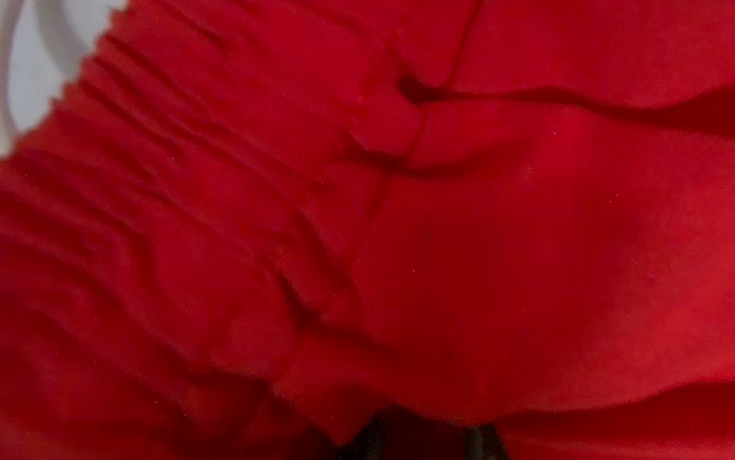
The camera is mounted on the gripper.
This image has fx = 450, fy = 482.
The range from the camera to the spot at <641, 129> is 0.079m.
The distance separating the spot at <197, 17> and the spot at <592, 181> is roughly 0.076m.
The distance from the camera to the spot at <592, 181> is 0.082m.
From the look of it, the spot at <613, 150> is 0.080m from the camera.
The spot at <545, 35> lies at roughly 0.076m from the camera.
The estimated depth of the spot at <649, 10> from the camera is 0.072m.
